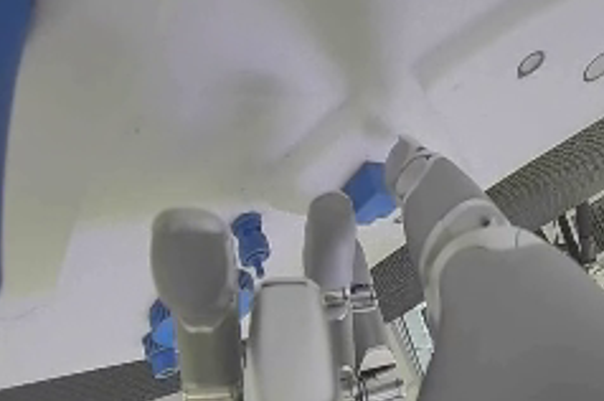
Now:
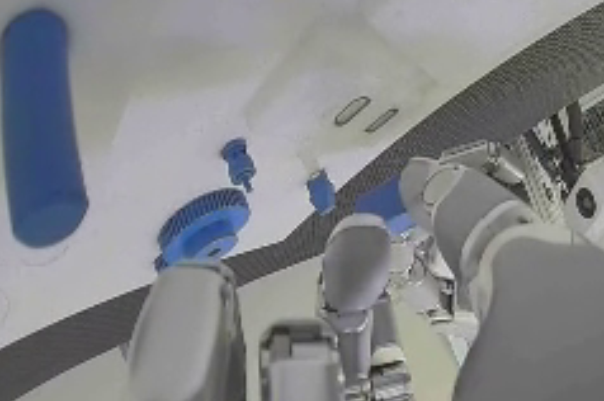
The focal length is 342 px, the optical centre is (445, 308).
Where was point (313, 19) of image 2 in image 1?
[362, 76]
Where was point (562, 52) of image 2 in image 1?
[586, 150]
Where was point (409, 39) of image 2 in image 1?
[460, 120]
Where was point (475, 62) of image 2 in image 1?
[513, 155]
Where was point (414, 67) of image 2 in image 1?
[457, 154]
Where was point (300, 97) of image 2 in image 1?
[332, 173]
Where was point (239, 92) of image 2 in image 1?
[262, 154]
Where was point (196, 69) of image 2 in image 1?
[214, 111]
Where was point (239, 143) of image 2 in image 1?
[254, 218]
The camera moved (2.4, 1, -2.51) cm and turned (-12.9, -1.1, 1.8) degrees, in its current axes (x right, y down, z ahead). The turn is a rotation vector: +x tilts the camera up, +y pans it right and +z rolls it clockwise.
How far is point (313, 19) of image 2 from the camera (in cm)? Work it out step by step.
In image 1: (362, 76)
Lens distortion: too large to triangulate
Estimated depth ≈ 10.9 cm
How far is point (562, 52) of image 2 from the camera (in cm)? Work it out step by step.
In image 1: (586, 150)
Lens distortion: too large to triangulate
Estimated depth ≈ 29.7 cm
